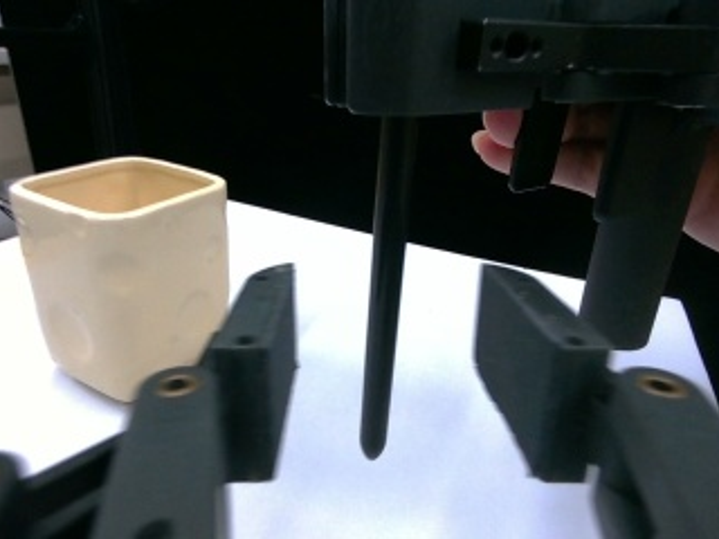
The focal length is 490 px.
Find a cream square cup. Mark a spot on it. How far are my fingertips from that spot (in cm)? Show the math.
Where the fingertips would meet: at (392, 297), depth ≈ 11.2 cm
Cream square cup: at (122, 218), depth ≈ 20.8 cm
Ahead = object depth - fingertip depth = 20.8 - 11.2 = 9.6 cm
Right of the fingertips ≈ -10.7 cm
Down from the fingertips ≈ -2.8 cm
Straight-line distance = sqrt(ahead^2 + right^2 + down^2) = sqrt(9.6^2 + (-10.7)^2 + (-2.8)^2) = 14.6 cm
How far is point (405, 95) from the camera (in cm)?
10.2
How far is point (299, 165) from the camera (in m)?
1.105
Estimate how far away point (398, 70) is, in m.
0.101
